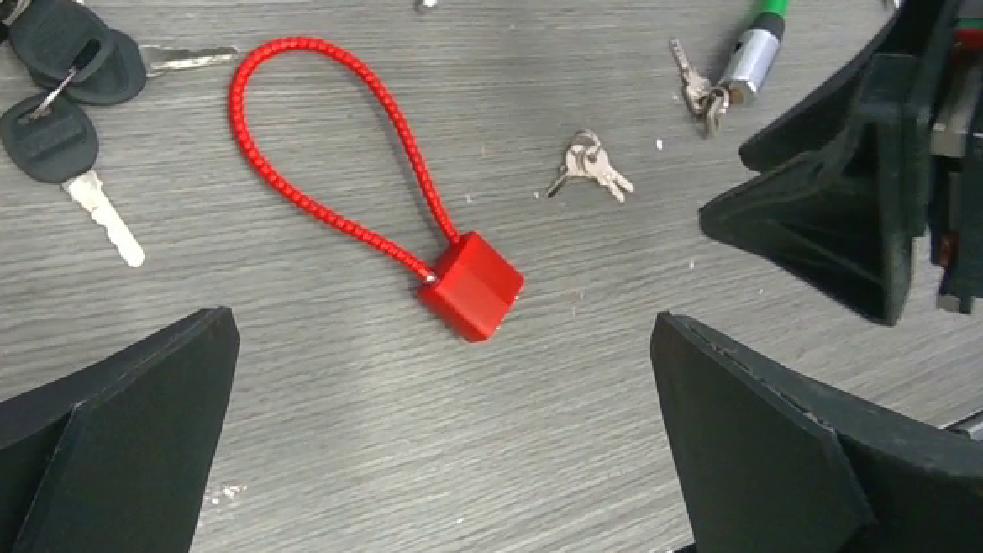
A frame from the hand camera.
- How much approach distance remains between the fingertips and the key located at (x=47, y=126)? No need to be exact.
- Approximately 97 mm.
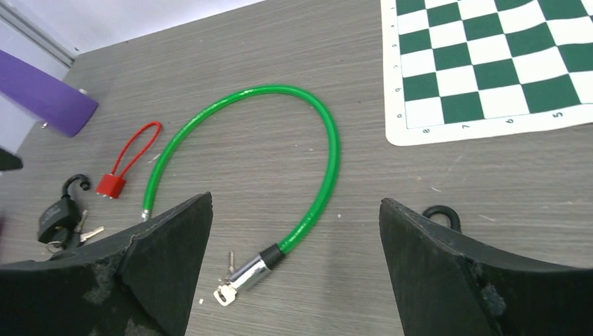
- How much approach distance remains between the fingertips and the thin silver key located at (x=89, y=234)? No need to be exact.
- Approximately 119 mm.
